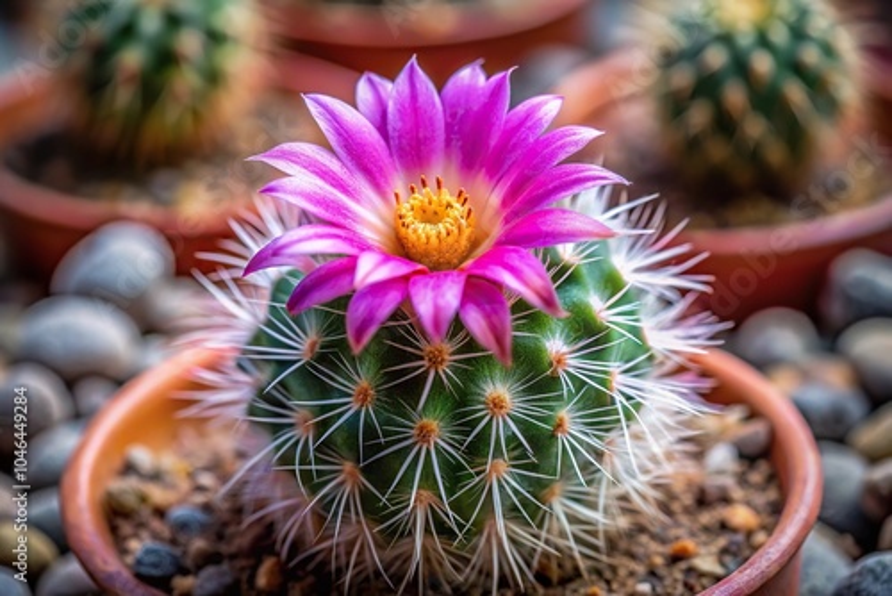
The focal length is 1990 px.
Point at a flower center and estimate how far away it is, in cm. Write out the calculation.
Pixel: (434, 225)
Endpoints: (412, 184), (455, 266)
Apparent size = sqrt((455 - 412)**2 + (266 - 184)**2) = 93 px
Physical size ~ 1.1 cm
Distance = focal length * physical size / apparent size = 1990 * 1.1 / 93 = 23.5 cm
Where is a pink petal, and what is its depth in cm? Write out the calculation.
Pixel: (307, 247)
Endpoints: (245, 268), (363, 238)
Apparent size = sqrt((363 - 245)**2 + (268 - 238)**2) = 122 px
Physical size ~ 1.4 cm
Distance = focal length * physical size / apparent size = 1990 * 1.4 / 122 = 22.8 cm
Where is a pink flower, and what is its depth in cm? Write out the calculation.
Pixel: (432, 202)
Endpoints: (257, 252), (621, 181)
Apparent size = sqrt((621 - 257)**2 + (252 - 181)**2) = 371 px
Physical size ~ 4.4 cm
Distance = focal length * physical size / apparent size = 1990 * 4.4 / 371 = 23.6 cm
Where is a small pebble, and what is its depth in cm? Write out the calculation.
Pixel: (776, 338)
Endpoints: (732, 345), (816, 332)
Apparent size = sqrt((816 - 732)**2 + (345 - 332)**2) = 85 px
Physical size ~ 1.4 cm
Distance = focal length * physical size / apparent size = 1990 * 1.4 / 85 = 32.8 cm
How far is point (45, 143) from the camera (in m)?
0.398
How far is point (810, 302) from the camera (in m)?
0.346
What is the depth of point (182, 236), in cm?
34.6
